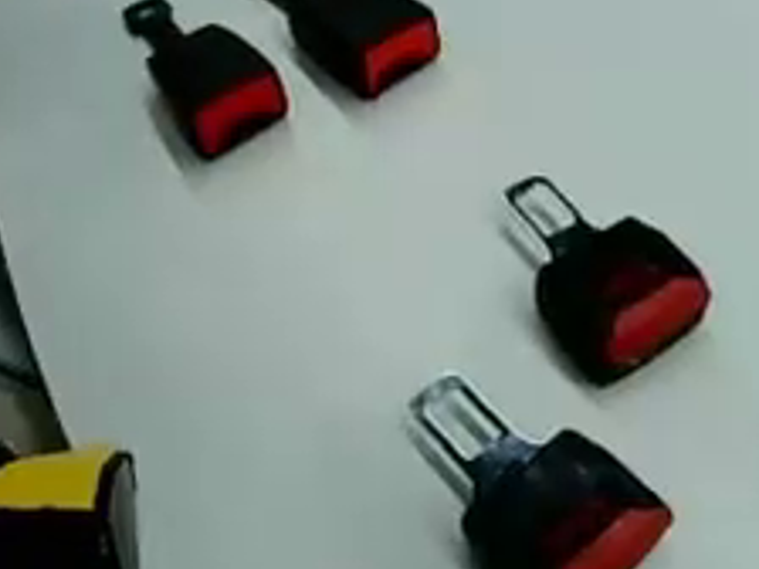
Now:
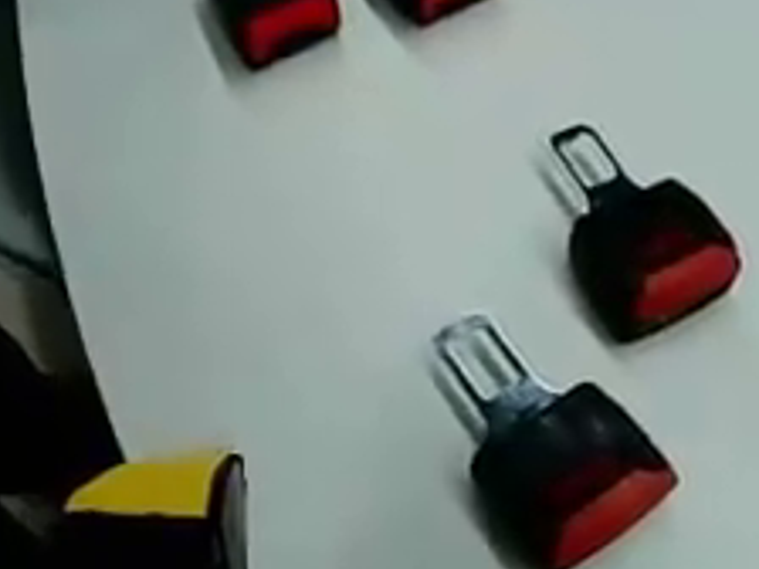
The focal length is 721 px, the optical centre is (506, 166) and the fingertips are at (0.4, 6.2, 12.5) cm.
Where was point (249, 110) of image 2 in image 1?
[206, 199]
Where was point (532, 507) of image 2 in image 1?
[528, 559]
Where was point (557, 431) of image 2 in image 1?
[543, 482]
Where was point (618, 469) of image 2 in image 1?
[610, 511]
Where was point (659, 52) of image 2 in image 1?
[604, 96]
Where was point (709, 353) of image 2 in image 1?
[690, 387]
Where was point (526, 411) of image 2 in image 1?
[511, 466]
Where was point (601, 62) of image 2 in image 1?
[547, 113]
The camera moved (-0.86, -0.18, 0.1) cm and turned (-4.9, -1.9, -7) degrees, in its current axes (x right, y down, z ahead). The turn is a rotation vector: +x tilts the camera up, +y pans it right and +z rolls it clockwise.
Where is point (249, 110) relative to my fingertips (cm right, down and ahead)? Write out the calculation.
In image 1: (206, 199)
Lens distortion: too large to triangulate
Depth ~ 30.3 cm
Right of the camera ~ -11.4 cm
Down from the camera ~ -2.5 cm
From the fingertips = (right, down, depth) - fingertips = (-11.4, -2.5, 30.3) - (0.4, 6.2, 12.5) = (-11.8, -8.7, 17.8) cm
Would the fingertips close on that exact spot? no
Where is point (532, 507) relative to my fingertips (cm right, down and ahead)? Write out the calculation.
In image 1: (528, 559)
Lens distortion: too large to triangulate
Depth ~ 18.9 cm
Right of the camera ~ 0.7 cm
Down from the camera ~ 9.7 cm
From the fingertips = (right, down, depth) - fingertips = (0.7, 9.7, 18.9) - (0.4, 6.2, 12.5) = (0.3, 3.5, 6.4) cm
Would the fingertips close on that exact spot? no
